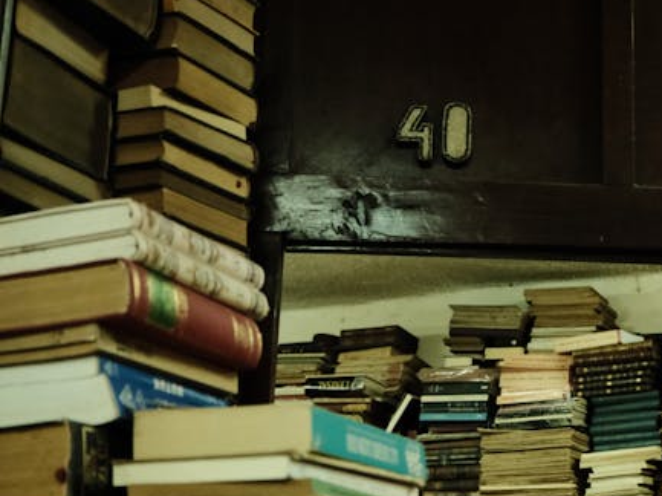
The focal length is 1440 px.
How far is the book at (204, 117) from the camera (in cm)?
277.5
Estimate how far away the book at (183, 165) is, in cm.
277.0
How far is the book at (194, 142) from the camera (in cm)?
284.0
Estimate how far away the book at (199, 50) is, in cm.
293.4
